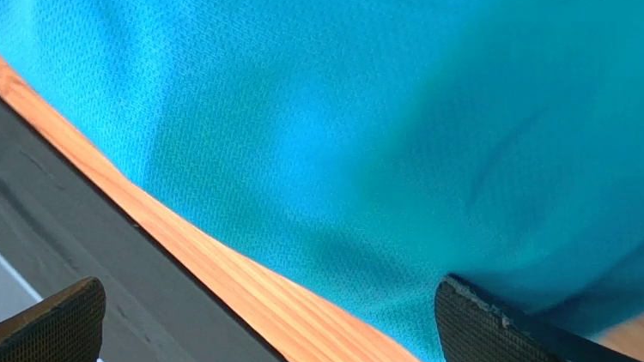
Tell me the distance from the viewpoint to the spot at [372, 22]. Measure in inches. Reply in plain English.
The distance between the lens and the spot at [372, 22] is 4.7 inches.
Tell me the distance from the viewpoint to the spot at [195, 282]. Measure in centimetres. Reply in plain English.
Measured from the camera, the spot at [195, 282] is 23.0 centimetres away.
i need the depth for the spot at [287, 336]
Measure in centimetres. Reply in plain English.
The distance from the camera to the spot at [287, 336] is 21.0 centimetres.
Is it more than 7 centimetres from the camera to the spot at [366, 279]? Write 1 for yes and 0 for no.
1
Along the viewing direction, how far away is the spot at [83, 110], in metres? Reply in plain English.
From the lens, the spot at [83, 110] is about 0.148 metres away.
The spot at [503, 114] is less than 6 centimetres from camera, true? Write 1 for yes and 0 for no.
0
